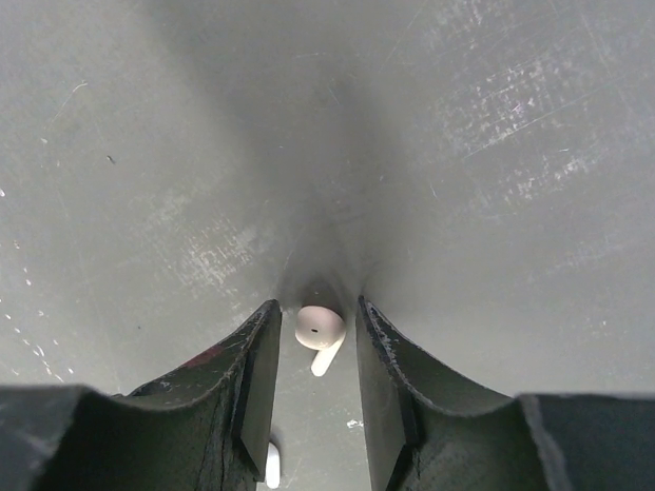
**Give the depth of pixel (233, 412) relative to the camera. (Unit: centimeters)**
~7.0 cm

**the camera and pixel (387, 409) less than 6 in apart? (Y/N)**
Y

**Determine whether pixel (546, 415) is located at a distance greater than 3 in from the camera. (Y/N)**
N

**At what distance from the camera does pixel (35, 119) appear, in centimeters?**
~13.8 cm

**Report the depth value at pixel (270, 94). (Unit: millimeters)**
~125 mm

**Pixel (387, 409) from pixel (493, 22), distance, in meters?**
~0.101 m

